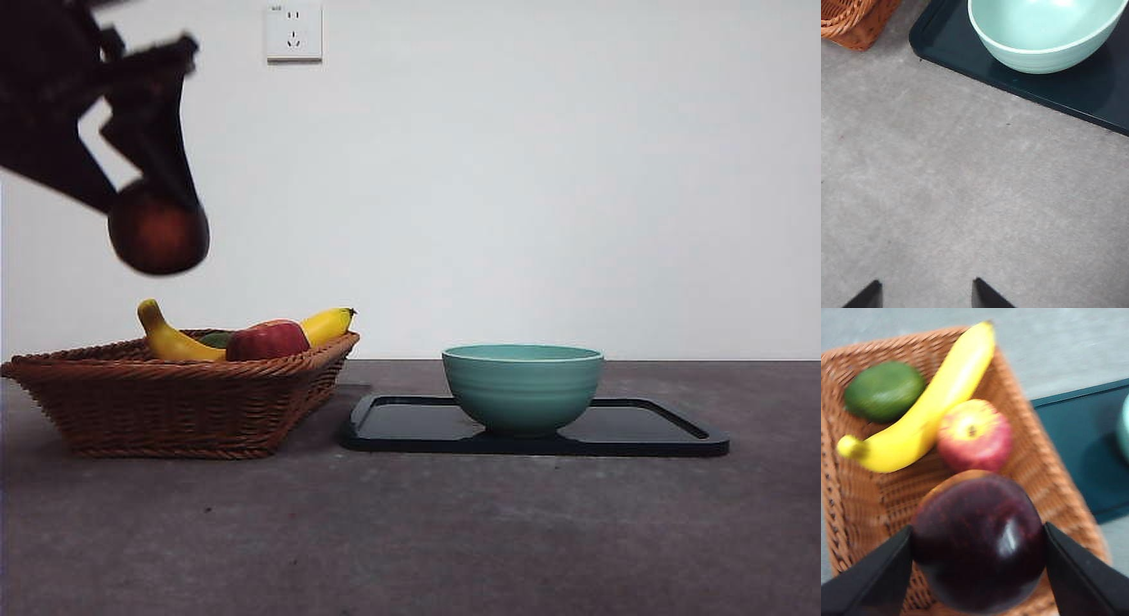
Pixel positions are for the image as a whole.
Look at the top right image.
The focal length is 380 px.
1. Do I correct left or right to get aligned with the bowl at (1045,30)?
right
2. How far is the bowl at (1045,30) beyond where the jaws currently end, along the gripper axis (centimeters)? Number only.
27
